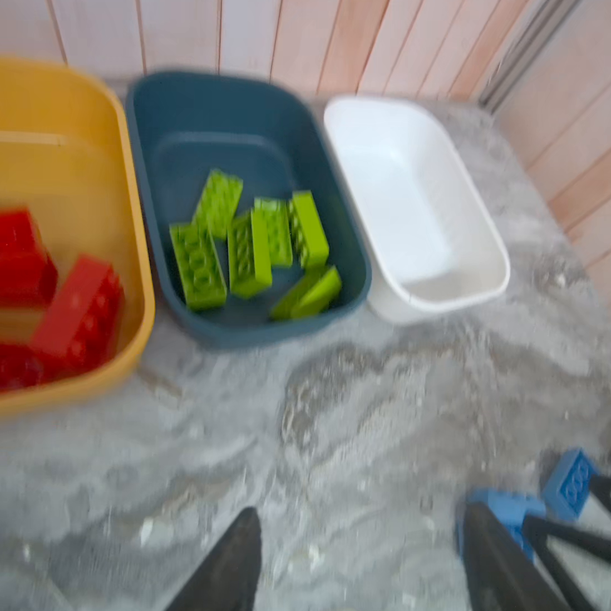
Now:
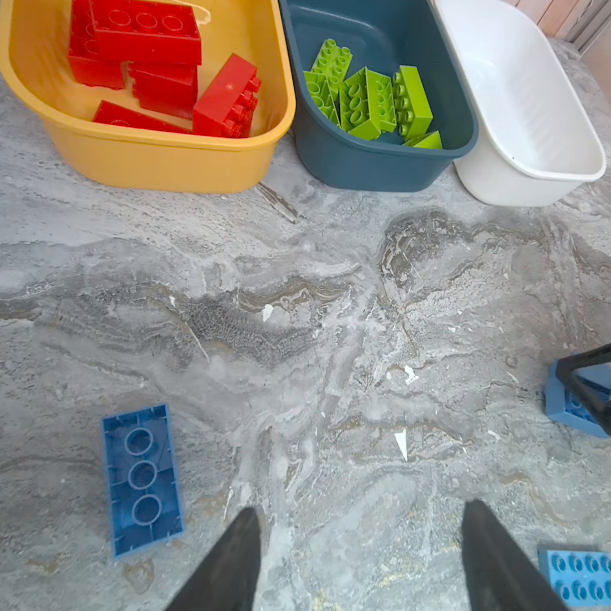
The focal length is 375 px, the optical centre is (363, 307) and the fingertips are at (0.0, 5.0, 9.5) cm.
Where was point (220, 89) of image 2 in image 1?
[64, 307]
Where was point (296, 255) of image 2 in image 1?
[180, 447]
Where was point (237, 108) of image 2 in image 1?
[88, 322]
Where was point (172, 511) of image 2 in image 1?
out of view
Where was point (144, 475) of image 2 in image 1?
out of view
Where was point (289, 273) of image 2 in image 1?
[172, 473]
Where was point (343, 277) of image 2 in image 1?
[236, 459]
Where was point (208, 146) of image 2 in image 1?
[48, 394]
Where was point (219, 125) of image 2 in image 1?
[62, 358]
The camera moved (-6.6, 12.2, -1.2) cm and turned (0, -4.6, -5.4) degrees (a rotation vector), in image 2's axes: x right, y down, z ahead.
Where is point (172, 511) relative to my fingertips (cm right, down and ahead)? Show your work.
Match in image 1: out of view, so can't triangulate
Depth: about 19.2 cm
Right of the camera: about -9.7 cm
Down from the camera: about 9.8 cm
From the fingertips = (right, down, depth) - fingertips = (-9.7, 9.8, 19.2) - (0.0, 5.0, 9.5) = (-9.7, 4.8, 9.7) cm
If I closed now, would that point be between the fingertips? no
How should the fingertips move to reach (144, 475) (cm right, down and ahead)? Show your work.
Match in image 1: out of view, so can't triangulate
Depth: about 19.3 cm
Right of the camera: about -11.2 cm
Down from the camera: about 8.1 cm
From the fingertips = (right, down, depth) - fingertips = (-11.2, 8.1, 19.3) - (0.0, 5.0, 9.5) = (-11.2, 3.1, 9.8) cm
If I closed now, would that point be between the fingertips? no
